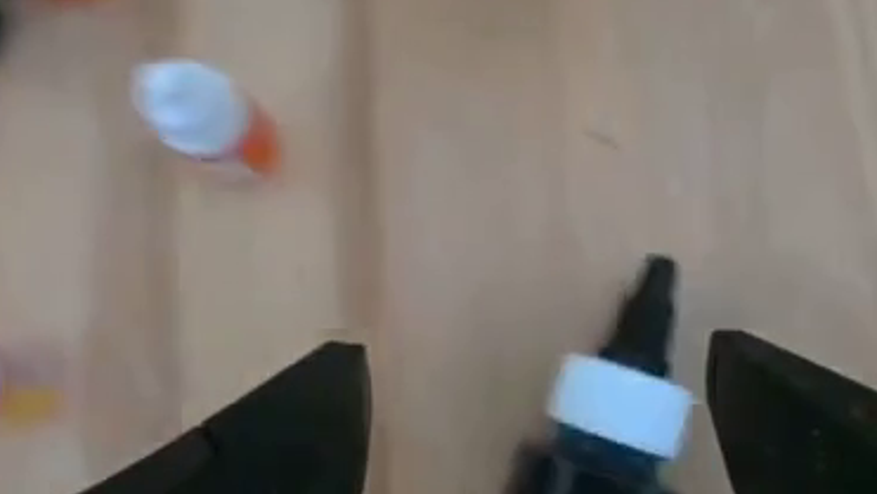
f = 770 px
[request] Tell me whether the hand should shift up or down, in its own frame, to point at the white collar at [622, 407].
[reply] Down
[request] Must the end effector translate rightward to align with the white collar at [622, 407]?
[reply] Yes
